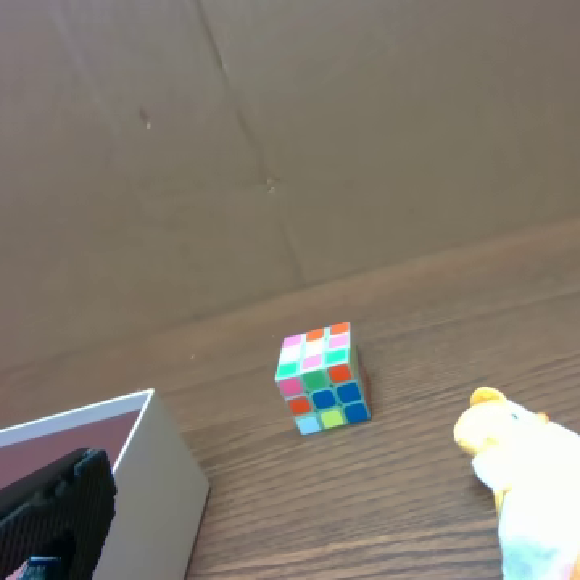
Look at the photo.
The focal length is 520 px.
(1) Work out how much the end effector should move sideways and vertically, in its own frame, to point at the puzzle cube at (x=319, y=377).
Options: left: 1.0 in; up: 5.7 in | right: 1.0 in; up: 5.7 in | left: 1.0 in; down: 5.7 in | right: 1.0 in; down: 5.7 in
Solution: left: 1.0 in; down: 5.7 in
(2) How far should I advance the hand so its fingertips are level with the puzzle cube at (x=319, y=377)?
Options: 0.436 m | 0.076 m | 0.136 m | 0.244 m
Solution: 0.244 m
